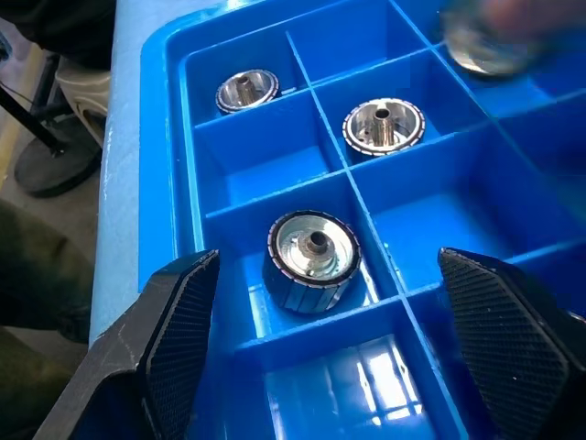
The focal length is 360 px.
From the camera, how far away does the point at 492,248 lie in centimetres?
14.1

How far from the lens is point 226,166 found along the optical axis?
7.20 inches

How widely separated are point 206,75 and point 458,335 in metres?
0.169

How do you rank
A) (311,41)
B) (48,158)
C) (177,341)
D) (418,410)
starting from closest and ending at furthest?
1. (177,341)
2. (418,410)
3. (311,41)
4. (48,158)

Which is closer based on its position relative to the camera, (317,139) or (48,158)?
(317,139)

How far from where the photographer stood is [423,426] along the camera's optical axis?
114 mm

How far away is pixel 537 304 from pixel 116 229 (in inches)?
7.22

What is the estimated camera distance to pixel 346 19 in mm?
188

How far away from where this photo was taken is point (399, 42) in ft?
0.603

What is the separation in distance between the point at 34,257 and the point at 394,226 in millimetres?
594

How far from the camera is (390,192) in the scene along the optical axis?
0.150 meters

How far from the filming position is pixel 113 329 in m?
0.065

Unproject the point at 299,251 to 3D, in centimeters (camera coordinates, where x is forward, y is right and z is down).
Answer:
(12.8, 0.4, 1.1)

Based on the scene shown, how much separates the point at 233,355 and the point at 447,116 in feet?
0.436

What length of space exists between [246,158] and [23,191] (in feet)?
3.942

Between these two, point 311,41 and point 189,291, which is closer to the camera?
point 189,291

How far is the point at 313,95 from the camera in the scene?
0.158m

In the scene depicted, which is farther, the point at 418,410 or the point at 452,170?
the point at 452,170

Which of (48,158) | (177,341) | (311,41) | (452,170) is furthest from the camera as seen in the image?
(48,158)

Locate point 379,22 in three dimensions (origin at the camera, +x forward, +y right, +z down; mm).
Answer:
(192, 49, -106)

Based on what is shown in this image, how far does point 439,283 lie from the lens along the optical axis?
0.104m

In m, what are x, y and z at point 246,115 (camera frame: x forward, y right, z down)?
(0.162, -0.019, -0.047)

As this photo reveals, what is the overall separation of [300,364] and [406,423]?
0.039 m
